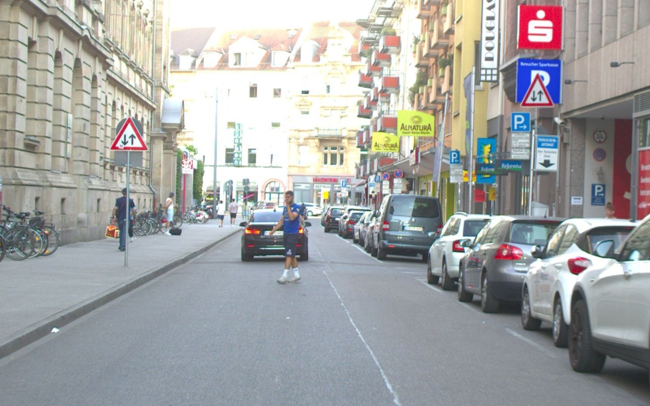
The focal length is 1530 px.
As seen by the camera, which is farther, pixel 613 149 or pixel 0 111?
pixel 613 149

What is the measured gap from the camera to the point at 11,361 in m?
14.8

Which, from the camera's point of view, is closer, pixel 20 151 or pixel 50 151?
pixel 20 151

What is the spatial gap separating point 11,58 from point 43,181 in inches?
145

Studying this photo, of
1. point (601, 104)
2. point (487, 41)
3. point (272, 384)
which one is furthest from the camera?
point (487, 41)

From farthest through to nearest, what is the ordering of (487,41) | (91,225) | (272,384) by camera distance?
(487,41) > (91,225) > (272,384)

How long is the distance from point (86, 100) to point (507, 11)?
50.8 ft

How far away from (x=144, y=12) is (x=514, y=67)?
29561 millimetres

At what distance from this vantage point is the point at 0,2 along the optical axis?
3829cm

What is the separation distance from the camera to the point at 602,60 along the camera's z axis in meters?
38.7

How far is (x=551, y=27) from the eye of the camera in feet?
139

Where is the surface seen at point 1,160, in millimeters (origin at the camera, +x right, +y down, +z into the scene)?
(-8313, -1074, 39246)

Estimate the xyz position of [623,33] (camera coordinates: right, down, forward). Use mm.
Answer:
(7190, -4054, 37014)

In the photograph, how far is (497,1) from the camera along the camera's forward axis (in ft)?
181

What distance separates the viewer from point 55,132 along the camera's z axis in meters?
42.8

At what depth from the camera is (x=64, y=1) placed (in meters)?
43.4

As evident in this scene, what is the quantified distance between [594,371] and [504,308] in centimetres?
816

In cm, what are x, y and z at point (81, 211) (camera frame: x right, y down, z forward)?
(-730, 24, 4572)

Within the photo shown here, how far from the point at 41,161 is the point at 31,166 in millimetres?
1542

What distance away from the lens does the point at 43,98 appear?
140ft

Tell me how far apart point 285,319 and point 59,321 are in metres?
3.63

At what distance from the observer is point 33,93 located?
4011cm
